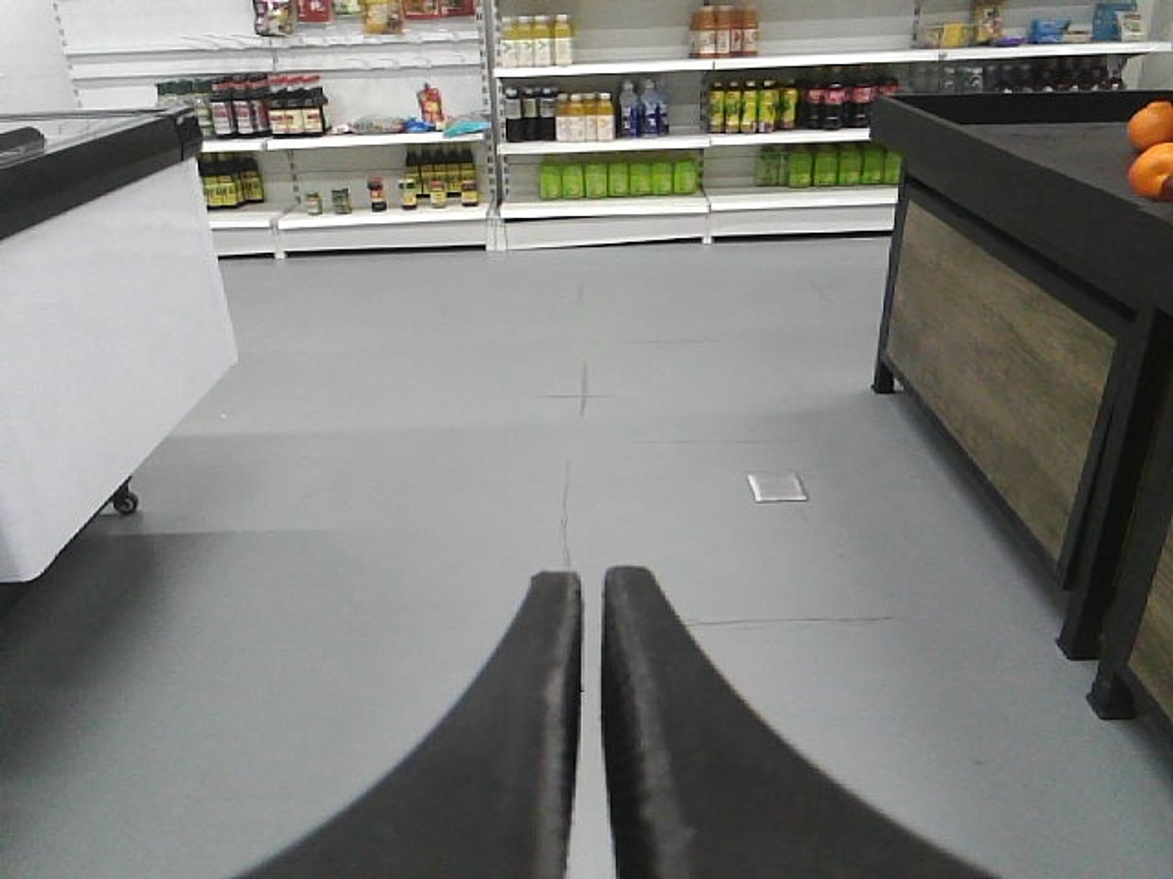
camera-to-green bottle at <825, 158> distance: 400 cm
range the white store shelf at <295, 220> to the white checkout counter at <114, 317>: 263 cm
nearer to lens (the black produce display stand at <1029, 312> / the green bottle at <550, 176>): the black produce display stand
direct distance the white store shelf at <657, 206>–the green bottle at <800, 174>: 67 cm
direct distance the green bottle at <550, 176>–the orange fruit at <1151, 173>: 291 cm
